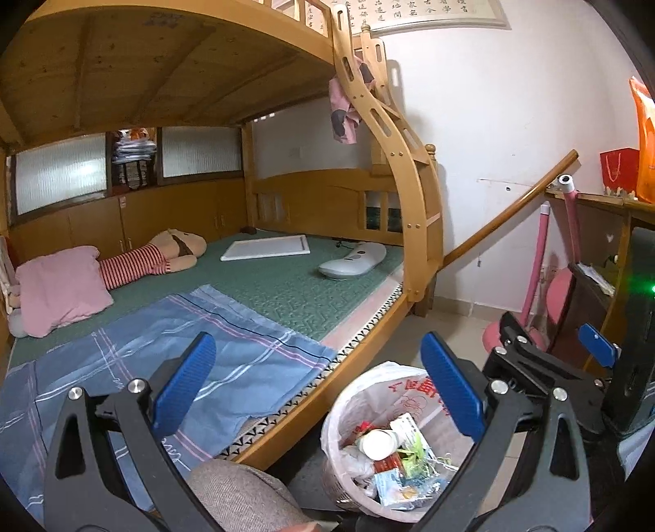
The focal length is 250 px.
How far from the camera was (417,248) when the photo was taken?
2.742ft

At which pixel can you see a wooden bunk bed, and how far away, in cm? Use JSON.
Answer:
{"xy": [287, 287], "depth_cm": 94.5}

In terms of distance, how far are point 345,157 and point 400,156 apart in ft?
2.50

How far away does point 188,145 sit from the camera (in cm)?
151.6

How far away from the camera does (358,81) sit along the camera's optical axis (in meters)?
0.77

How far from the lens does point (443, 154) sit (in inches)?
44.38

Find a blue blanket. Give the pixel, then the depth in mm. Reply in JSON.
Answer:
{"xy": [140, 348], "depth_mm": 549}

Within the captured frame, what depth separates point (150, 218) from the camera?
136.7 cm

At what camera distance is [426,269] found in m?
0.84

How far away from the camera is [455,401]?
80 mm

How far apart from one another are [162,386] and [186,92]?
143.5 cm

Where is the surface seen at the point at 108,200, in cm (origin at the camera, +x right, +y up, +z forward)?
(-128.3, 38.3, 111.0)

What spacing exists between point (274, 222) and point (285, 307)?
121.1 cm

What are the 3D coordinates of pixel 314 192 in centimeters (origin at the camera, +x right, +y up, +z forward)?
(-2.3, 45.4, 158.6)

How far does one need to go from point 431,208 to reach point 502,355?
114.7 centimetres

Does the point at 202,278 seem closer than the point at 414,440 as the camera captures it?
No

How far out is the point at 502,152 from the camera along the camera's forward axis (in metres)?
0.93

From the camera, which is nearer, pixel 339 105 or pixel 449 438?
pixel 449 438

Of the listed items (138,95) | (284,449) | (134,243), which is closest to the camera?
(284,449)
